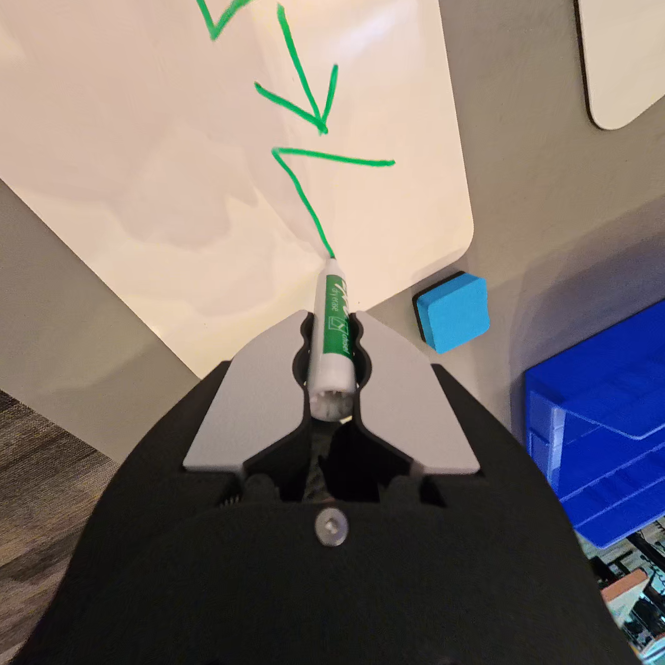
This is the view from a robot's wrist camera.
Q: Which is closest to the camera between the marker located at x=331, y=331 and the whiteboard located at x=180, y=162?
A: The marker
